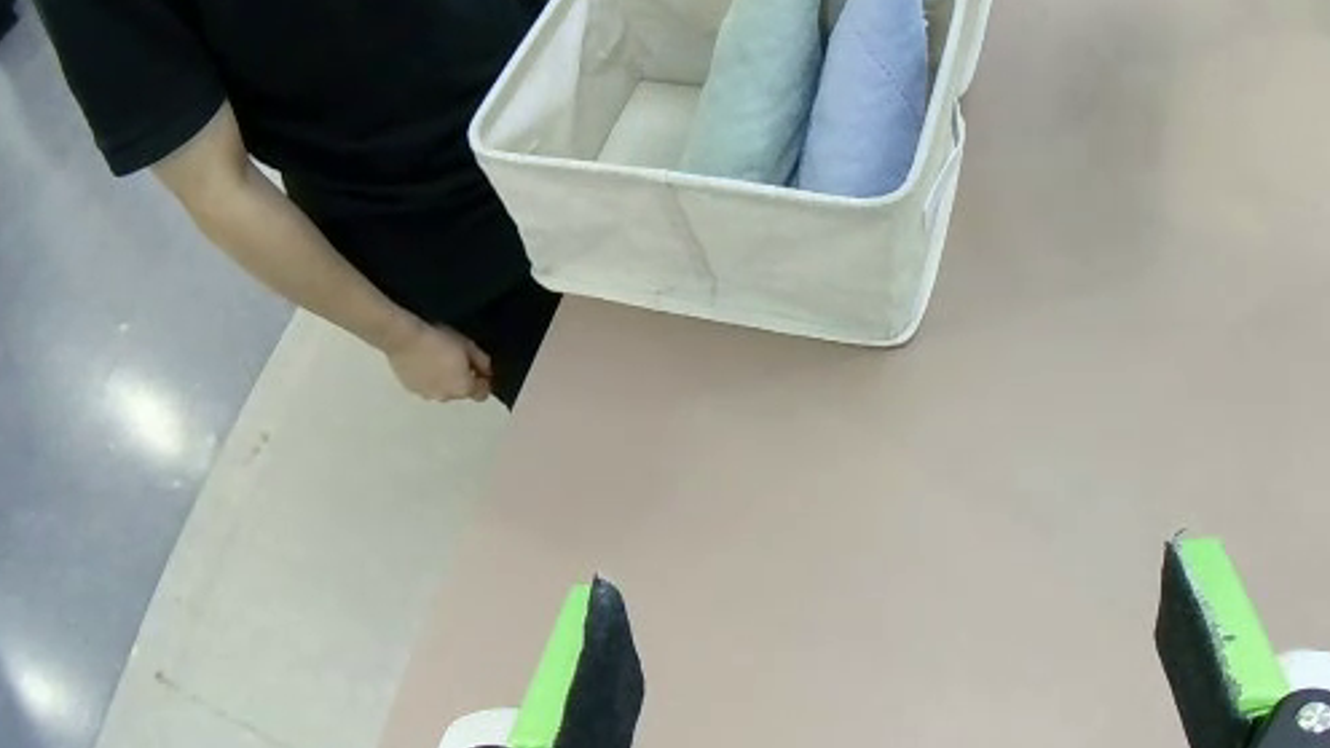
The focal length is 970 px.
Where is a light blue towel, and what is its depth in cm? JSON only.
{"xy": [870, 108], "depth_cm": 58.8}
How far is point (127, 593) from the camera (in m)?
1.512
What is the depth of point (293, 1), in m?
0.612
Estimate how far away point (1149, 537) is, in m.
0.537
